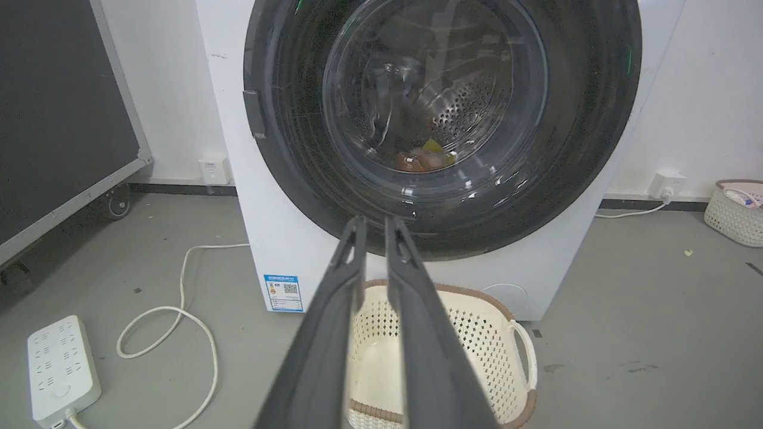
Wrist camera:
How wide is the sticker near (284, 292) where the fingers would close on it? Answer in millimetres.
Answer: 69 mm
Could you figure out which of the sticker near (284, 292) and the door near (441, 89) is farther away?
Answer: The sticker
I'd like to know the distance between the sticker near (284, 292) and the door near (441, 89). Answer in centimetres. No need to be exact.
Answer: 49 cm
